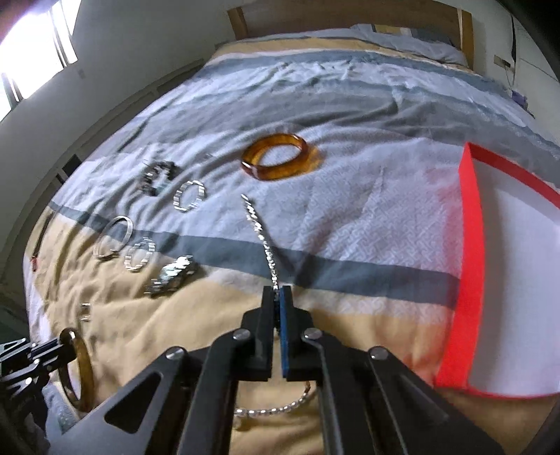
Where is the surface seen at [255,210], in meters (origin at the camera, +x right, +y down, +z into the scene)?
(-0.018, -0.021, 0.180)

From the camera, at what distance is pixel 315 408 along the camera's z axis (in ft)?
0.282

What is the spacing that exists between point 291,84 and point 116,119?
4.421 feet

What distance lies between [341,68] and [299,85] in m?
0.228

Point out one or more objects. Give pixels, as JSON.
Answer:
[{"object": "silver chain necklace", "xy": [259, 228]}, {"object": "headboard", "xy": [350, 19]}]

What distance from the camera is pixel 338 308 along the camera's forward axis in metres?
0.121

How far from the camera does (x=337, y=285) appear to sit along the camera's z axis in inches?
5.12

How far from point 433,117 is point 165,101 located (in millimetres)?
858

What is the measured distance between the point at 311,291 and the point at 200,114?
0.436 m

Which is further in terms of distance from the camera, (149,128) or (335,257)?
(149,128)

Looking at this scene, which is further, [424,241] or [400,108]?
[400,108]

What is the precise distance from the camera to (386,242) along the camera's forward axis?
14.0 centimetres

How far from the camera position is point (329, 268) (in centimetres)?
13.8

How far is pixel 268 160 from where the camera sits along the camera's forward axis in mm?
223

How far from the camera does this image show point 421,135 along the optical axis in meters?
0.205

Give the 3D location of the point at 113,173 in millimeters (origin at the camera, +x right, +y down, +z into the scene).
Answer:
(-339, -129, 337)

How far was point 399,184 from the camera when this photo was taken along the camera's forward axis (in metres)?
0.169

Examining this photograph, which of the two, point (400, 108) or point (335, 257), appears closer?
point (335, 257)
